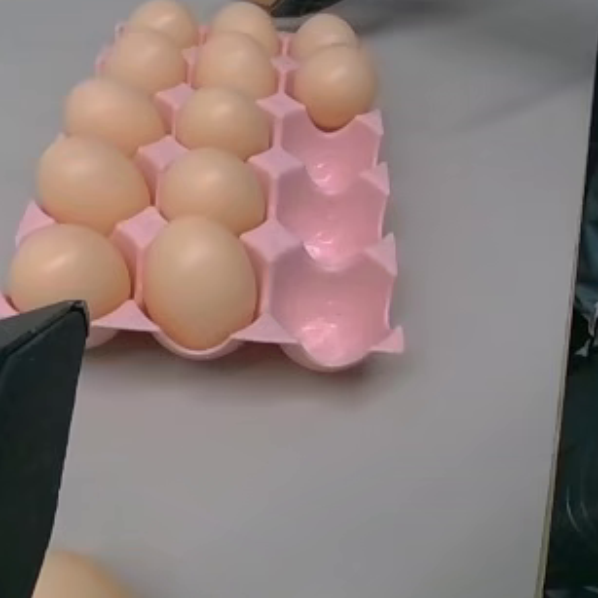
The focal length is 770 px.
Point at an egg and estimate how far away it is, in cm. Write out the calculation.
Position in the image: (197, 267)
Opposite edges: (200, 217), (200, 349)
Apparent size = 349 − 217 = 132 px
Real size ≈ 4.3 cm
Depth = focal length × real size ÷ apparent size = 770 × 4.3 ÷ 132 = 25.1 cm
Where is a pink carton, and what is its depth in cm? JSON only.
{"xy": [322, 252], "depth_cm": 28.6}
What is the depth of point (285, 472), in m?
0.233
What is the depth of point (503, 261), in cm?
31.7
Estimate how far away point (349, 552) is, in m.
0.215
